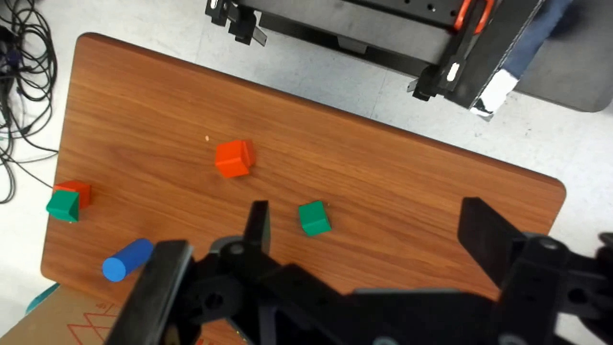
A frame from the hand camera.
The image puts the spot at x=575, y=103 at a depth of 0.387 m.
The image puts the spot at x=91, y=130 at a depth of 0.437 m.
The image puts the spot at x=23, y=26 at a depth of 1.153 m.
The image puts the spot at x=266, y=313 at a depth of 0.098 m.
